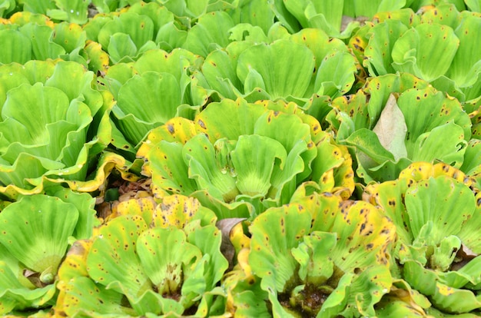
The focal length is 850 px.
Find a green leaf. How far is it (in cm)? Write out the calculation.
Position in the image: (277, 245)
Edge pixels: (266, 289), (286, 206)
Size in the image = sqrt((286 - 266)**2 + (289 - 206)**2) = 85 px
Real size ~ 6.2 cm
Distance = focal length * real size / size in the image = 850 * 6.2 / 85 = 62.0 cm
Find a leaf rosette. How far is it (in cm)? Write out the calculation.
Position in the image: (243, 157)
Edge pixels: (137, 154), (349, 157)
Size in the image = sqrt((349 - 137)**2 + (157 - 154)**2) = 212 px
Real size ~ 16.9 cm
Distance = focal length * real size / size in the image = 850 * 16.9 / 212 = 67.8 cm
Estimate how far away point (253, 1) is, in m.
0.86
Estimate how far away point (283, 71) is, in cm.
76.5
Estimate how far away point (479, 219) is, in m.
0.65
